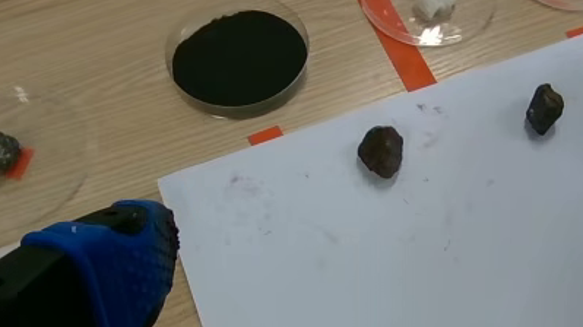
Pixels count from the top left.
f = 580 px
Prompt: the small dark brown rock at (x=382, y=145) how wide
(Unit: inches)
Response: Around 0.9 in across.

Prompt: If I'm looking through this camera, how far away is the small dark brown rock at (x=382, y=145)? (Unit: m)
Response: It's 0.319 m away.

